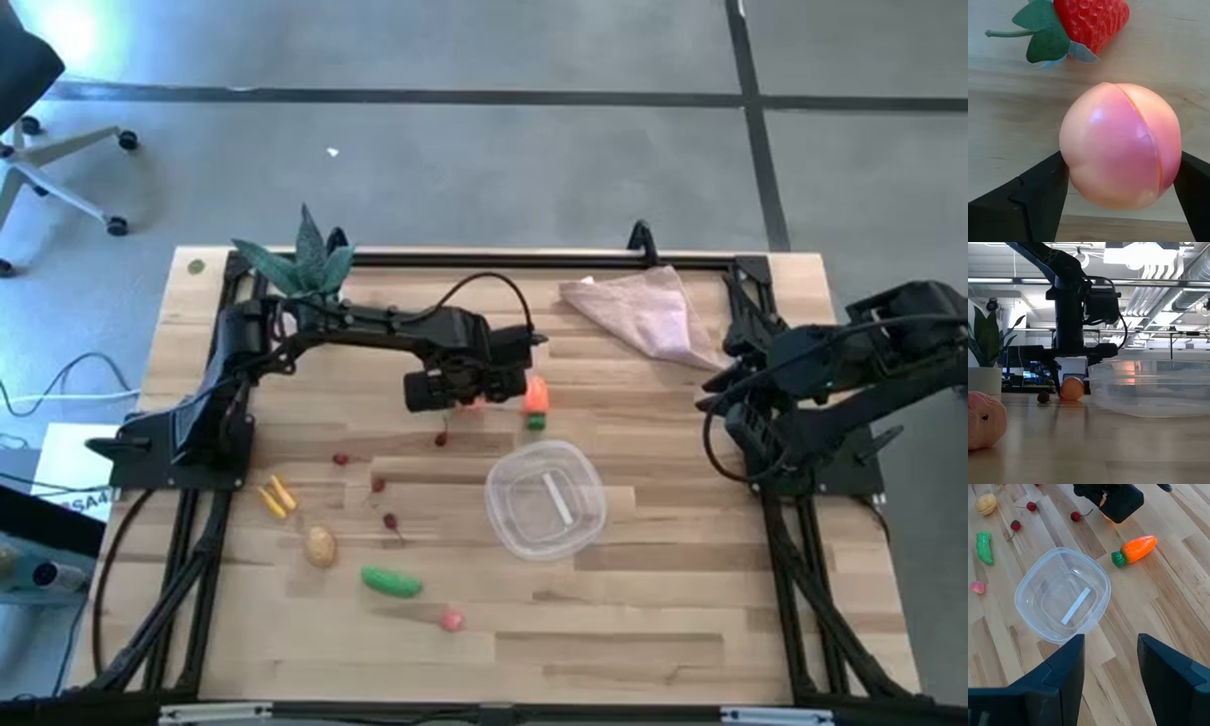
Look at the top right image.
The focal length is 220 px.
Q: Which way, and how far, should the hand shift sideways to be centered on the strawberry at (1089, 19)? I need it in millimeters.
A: Probably 15 millimeters to the left.
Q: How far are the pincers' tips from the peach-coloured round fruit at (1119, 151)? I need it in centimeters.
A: My estimate: 3.1 centimeters.
